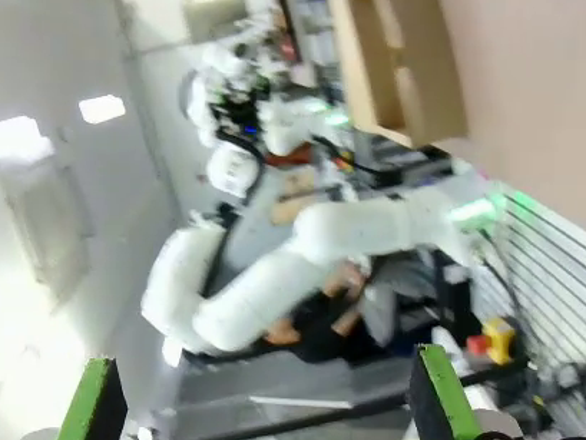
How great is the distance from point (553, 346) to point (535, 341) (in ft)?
0.265

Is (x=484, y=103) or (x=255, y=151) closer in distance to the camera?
(x=484, y=103)

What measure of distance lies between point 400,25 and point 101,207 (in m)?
3.883

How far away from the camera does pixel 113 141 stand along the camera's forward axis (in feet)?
15.936

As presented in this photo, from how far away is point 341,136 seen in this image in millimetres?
2539

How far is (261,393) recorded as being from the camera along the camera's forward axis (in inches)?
164.86

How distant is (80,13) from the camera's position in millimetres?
4615

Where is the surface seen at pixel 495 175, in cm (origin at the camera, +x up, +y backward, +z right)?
(5.6, -62.8, 25.6)

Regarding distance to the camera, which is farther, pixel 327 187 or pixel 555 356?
pixel 327 187

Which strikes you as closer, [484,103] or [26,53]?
[484,103]

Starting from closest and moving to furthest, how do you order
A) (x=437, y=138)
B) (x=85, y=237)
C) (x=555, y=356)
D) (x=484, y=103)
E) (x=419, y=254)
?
(x=484, y=103)
(x=437, y=138)
(x=555, y=356)
(x=419, y=254)
(x=85, y=237)

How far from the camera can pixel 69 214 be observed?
337.7 cm

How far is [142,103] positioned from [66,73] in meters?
2.356

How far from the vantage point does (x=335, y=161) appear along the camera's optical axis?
278.9cm

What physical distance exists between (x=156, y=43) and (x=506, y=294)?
19.987ft

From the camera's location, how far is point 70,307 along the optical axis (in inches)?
121.05

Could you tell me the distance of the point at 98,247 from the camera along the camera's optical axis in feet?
12.430

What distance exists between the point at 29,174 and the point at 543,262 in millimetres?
3005

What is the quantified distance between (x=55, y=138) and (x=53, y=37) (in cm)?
100.3

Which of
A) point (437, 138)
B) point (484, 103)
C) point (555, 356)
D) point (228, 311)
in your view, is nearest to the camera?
point (484, 103)

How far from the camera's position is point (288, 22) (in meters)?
2.462

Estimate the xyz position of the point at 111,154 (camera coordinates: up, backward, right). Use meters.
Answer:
(0.622, -4.635, -1.682)

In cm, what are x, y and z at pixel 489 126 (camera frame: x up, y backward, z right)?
(11.3, -60.6, 24.2)
